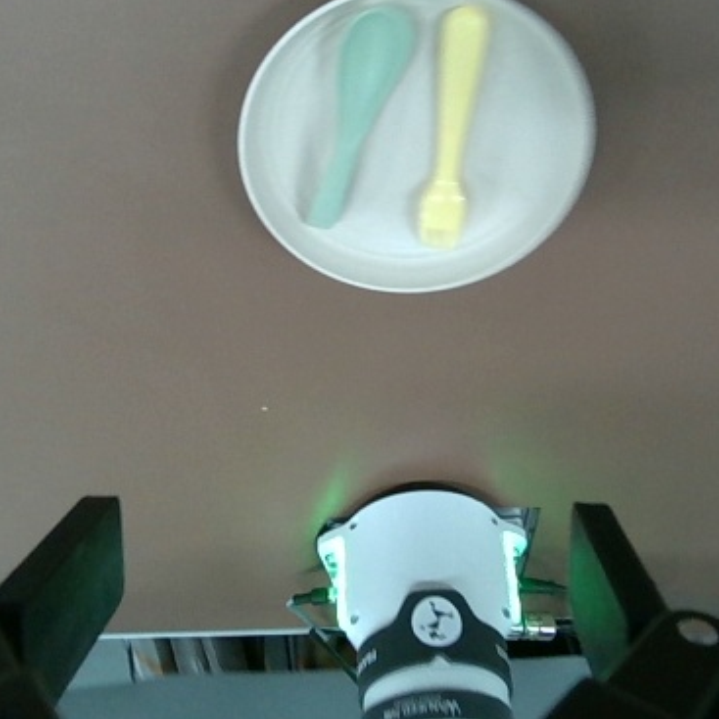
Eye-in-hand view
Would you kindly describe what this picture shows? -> A white plate holding a teal spoon and a yellow fork sits on a brownish surface, with a white and black robot base glowing green and dark gripper fingers near the bottom.
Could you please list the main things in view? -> Plate, spoon, fork, robot arm base, gripper fingers
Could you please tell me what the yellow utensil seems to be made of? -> It seems to be made of plastic.
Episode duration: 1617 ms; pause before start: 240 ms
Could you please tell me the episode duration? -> 1617 ms
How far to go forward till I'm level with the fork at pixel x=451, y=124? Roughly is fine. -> 29 cm
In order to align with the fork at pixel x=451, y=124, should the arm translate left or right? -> right
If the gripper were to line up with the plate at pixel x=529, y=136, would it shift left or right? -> right
